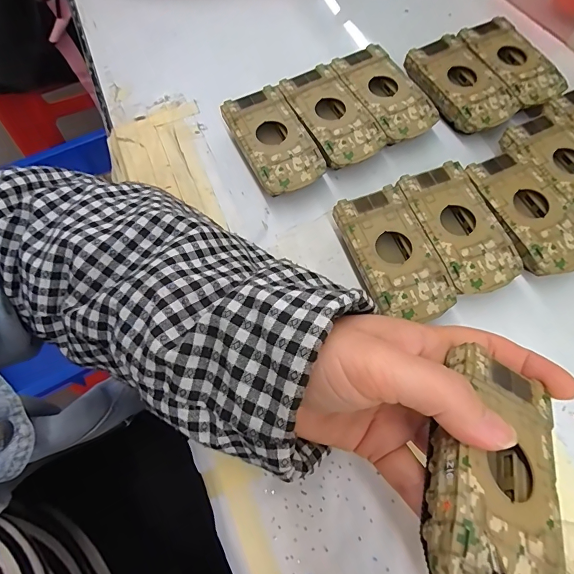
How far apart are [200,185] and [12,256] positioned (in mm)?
138

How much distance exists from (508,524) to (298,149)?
0.255 m

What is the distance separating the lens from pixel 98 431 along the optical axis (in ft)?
0.988

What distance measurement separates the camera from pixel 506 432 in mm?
142

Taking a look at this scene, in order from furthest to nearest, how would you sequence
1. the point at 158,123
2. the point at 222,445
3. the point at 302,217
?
the point at 158,123, the point at 302,217, the point at 222,445

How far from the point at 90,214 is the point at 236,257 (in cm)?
9.0

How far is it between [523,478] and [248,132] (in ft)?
0.900

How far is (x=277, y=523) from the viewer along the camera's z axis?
21.7 centimetres

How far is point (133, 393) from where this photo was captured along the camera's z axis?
377 millimetres

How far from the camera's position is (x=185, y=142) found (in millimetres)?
326

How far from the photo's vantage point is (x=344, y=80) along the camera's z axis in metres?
0.321

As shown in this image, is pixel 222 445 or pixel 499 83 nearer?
pixel 222 445

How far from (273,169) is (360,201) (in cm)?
6.9

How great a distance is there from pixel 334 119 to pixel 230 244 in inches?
5.73

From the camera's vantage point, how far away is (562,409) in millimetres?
240

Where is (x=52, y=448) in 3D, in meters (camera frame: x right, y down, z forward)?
(-0.150, 0.103, 0.247)

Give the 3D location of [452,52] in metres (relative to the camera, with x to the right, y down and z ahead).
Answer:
(0.141, -0.200, 0.330)

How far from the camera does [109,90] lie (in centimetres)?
35.1

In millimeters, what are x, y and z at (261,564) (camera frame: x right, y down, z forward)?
(-14, 152, 212)

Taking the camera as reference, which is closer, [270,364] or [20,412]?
[270,364]

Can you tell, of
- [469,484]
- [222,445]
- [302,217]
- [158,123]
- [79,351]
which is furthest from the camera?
[158,123]

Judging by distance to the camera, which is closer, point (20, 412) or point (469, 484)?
point (469, 484)

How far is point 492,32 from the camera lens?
34.1 centimetres
